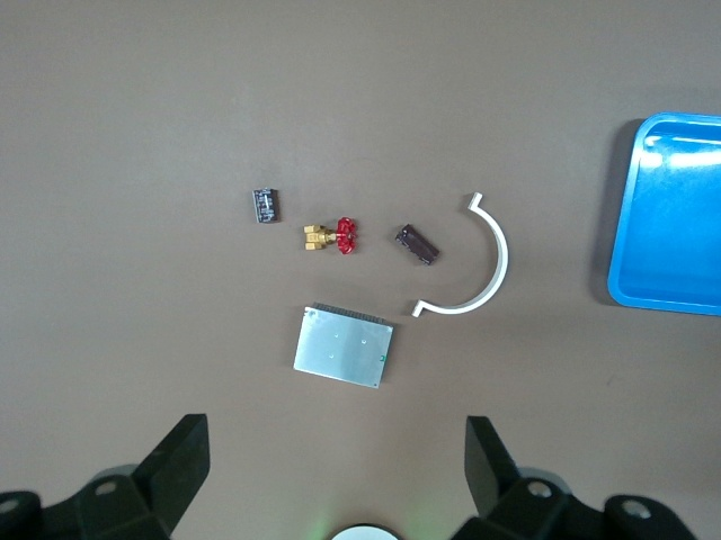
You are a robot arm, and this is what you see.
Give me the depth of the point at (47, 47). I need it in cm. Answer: 62.8 centimetres
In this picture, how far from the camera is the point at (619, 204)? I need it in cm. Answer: 61.9 centimetres
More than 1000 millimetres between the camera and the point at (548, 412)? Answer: Nope
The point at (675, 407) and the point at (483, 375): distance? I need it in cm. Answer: 29.7 centimetres
